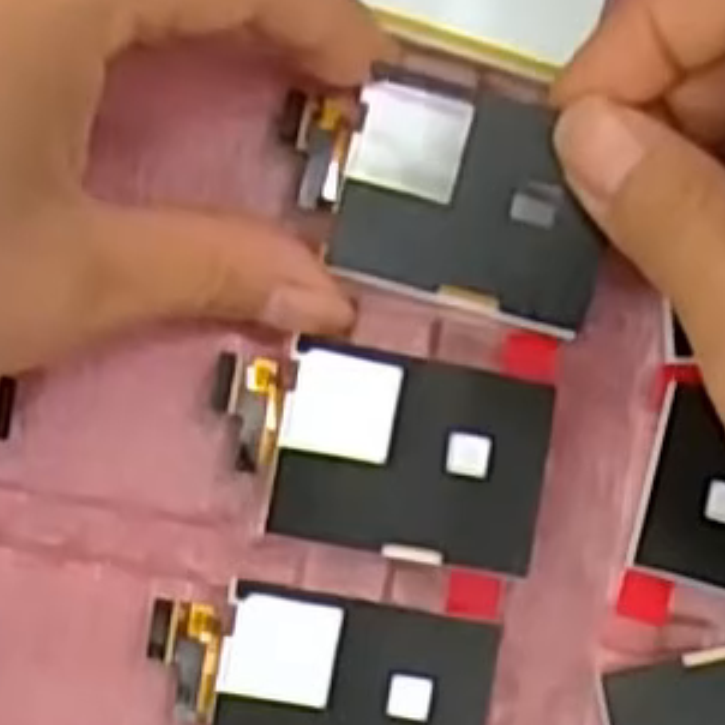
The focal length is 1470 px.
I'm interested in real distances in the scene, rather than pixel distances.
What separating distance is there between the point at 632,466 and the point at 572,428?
1.3 cm

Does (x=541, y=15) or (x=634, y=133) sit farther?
(x=541, y=15)

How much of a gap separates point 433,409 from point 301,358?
0.080ft

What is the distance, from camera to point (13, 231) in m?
0.212

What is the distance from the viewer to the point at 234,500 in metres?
0.257

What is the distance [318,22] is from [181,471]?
0.079 m

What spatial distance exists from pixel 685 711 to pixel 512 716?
0.101ft

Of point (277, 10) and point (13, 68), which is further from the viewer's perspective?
point (277, 10)

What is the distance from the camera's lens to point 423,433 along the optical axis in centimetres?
25.5

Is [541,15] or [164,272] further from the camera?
[541,15]

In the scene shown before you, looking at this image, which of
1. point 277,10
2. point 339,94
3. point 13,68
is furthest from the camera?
point 339,94

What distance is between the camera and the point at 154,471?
0.259m

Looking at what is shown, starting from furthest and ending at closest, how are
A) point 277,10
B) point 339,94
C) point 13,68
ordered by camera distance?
point 339,94, point 277,10, point 13,68

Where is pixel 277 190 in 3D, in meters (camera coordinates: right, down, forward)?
(-0.015, -0.030, 0.266)

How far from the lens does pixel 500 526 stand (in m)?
0.254

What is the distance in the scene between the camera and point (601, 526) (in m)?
0.263

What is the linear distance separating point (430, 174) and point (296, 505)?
63mm

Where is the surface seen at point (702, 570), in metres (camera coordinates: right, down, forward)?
(0.060, 0.036, 0.254)

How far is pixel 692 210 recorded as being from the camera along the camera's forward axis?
0.227 metres

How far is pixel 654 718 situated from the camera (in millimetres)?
251

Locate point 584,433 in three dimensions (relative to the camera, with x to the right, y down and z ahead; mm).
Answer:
(40, 13, 266)

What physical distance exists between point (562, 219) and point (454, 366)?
0.032 m

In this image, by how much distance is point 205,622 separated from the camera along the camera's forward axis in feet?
0.821
